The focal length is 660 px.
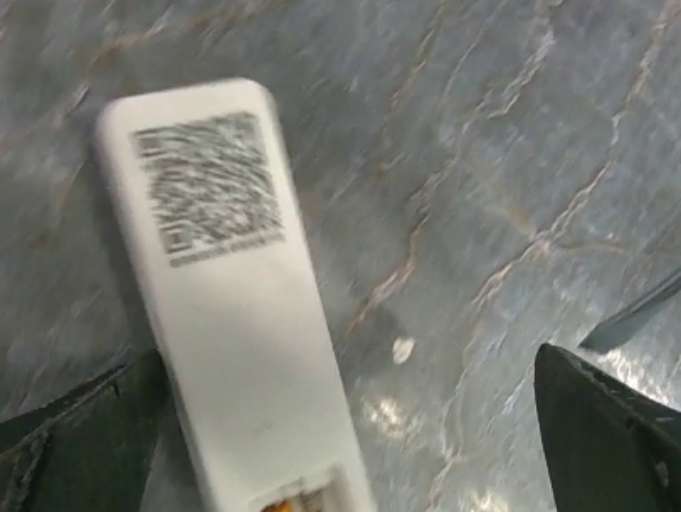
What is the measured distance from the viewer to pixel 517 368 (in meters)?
0.19

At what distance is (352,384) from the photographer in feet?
0.57

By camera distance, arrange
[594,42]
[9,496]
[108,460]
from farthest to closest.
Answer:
[594,42] → [108,460] → [9,496]

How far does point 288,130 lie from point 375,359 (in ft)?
0.21

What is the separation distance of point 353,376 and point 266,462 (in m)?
0.04

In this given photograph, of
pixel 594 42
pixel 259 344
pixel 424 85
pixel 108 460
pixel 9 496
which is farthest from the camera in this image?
pixel 594 42

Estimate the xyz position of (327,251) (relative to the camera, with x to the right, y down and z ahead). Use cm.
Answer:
(-0.3, -0.1, 17.1)

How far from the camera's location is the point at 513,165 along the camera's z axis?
0.20 metres

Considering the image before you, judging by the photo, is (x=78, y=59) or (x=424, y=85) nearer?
(x=78, y=59)

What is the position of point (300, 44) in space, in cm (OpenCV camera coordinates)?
(-1.0, -5.3, 16.9)

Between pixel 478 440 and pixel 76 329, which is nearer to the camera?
pixel 76 329

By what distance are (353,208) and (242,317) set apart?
4.8cm

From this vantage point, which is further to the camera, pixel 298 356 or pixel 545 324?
pixel 545 324

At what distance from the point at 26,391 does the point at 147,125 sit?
0.06m

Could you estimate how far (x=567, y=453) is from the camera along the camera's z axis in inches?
4.90

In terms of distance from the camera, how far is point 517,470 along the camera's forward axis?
0.638ft

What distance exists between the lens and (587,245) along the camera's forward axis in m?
0.21

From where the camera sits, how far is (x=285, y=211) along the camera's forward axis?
14.7 centimetres

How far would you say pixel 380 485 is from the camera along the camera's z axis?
176 mm

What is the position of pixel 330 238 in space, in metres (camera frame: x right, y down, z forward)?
(-0.003, -0.004, 0.171)

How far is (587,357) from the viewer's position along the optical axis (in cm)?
20.6

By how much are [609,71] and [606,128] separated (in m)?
0.02

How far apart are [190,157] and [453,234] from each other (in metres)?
0.08
